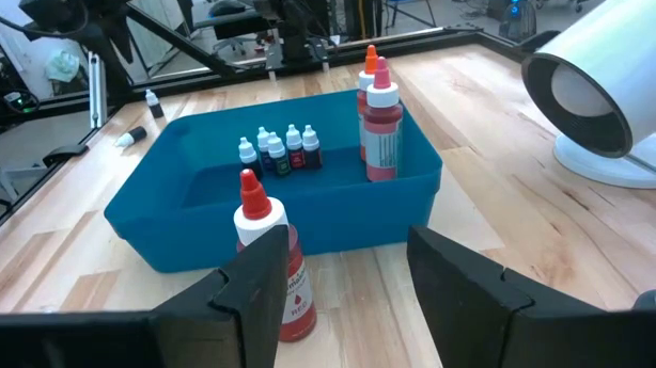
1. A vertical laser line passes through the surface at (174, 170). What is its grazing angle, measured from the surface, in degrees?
4
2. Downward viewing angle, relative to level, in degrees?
35
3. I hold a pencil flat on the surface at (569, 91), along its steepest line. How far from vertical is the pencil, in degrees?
13
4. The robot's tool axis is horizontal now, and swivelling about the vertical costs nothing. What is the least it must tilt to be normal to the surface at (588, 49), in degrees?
67
